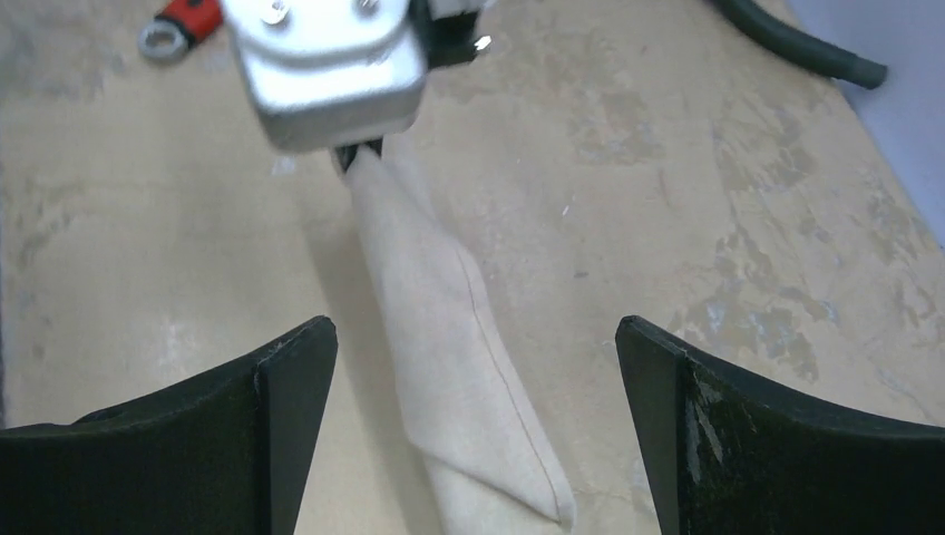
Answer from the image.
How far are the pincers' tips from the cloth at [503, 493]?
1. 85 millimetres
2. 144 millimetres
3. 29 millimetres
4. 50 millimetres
2
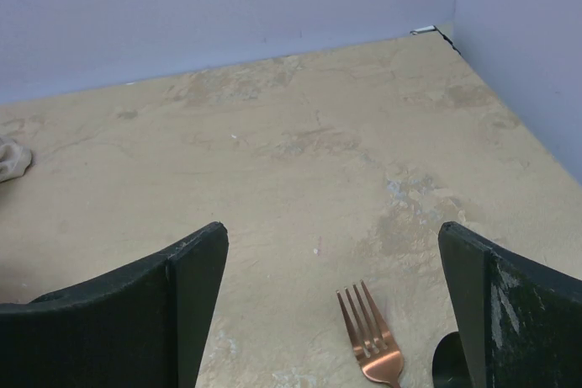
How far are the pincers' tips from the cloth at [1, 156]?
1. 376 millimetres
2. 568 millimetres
1
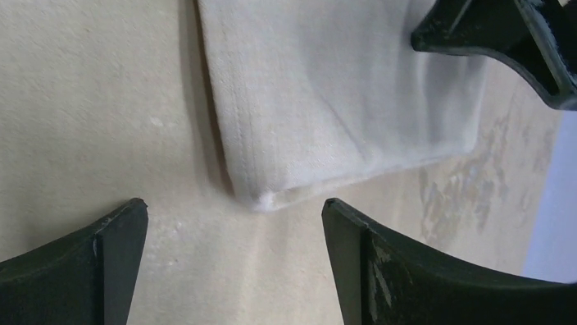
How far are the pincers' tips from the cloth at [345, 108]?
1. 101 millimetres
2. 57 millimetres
1
